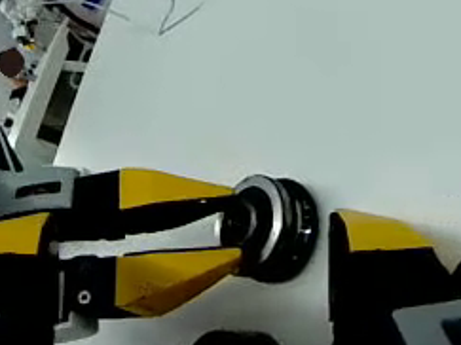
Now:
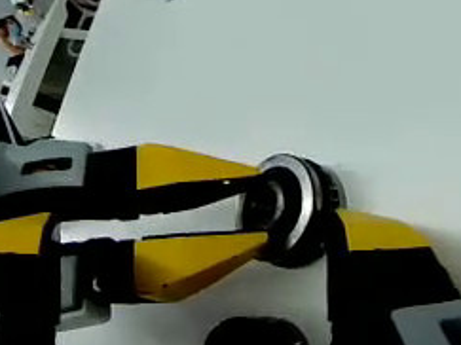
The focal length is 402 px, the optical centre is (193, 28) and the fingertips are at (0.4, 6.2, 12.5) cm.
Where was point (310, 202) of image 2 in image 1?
[279, 219]
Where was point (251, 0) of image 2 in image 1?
[233, 33]
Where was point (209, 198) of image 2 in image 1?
[188, 217]
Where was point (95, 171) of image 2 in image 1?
[82, 193]
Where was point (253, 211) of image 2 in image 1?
[229, 228]
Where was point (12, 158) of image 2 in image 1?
[7, 183]
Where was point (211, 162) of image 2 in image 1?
[189, 183]
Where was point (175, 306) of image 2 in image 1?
[158, 320]
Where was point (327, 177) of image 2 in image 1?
[299, 195]
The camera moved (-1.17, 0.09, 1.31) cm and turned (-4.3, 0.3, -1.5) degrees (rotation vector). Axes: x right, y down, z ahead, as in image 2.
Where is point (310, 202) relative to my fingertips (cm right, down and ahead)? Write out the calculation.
Match in image 1: (279, 219)
Lens distortion: too large to triangulate
Depth by eye ≈ 12.3 cm
Right of the camera ≈ 3.9 cm
Down from the camera ≈ 5.9 cm
Offset = (right, down, depth) - fingertips = (3.9, 5.9, 12.3) - (0.4, 6.2, 12.5) = (3.5, -0.3, -0.2) cm
Would closing now pinch that exact spot? maybe
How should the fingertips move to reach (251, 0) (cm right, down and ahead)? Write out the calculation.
Match in image 1: (233, 33)
Lens distortion: small
Without the rotation = (233, 33) rotated by (4.3, -0.3, 1.5) degrees = (231, 4)
Parallax in x = 231 - 251 = -20 px
Pixels from centre = 231 - 193 = 38 px
Depth = (focal length × move right - pixels from centre × move ahead) / parallax = (402 × (-1.17) - 38 × 1.31) / (-20) = (-470.34 - 49.78) / (-20) = -520.12 / (-20) = 26.0 cm
Right of the camera = (x - centre x) × depth / focal length = (251 - 193) × 26.0 / 402 = 3.8 cm
Down from the camera = (y - centre y) × depth / focal length = (0 - 28) × 26.0 / 402 = -1.8 cm
Offset = (right, down, depth) - fingertips = (3.8, -1.8, 26.0) - (0.4, 6.2, 12.5) = (3.4, -8.0, 13.5) cm
Would closing now pinch that exact spot? no
